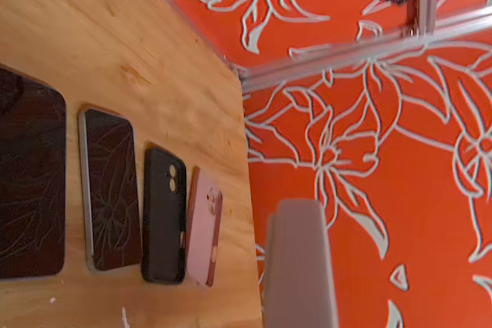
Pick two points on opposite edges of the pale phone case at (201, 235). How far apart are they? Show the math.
True size ≈ 15.2 cm
Edges: (196, 282), (209, 176)
Apparent size = √((209 - 196)² + (282 - 176)²) = 107 px
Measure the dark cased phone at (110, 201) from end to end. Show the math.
True size ≈ 14.6 cm
Edges: (104, 111), (116, 268)
Apparent size = √((116 - 104)² + (268 - 111)²) = 157 px
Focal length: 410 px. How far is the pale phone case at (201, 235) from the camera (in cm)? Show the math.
Depth = focal length · true size / apparent size = 410 · 15.2 / 107 = 58.2 cm
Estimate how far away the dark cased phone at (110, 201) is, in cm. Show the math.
Depth = focal length · true size / apparent size = 410 · 14.6 / 157 = 38.1 cm
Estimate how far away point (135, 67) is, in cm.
49.6
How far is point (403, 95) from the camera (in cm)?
82.5
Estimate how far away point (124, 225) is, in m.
0.41
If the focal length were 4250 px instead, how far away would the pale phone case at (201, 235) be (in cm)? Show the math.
Depth = focal length · true size / apparent size = 4250 · 15.2 / 107 = 603.7 cm
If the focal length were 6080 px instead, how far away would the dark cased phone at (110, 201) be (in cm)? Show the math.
Depth = focal length · true size / apparent size = 6080 · 14.6 / 157 = 565.4 cm
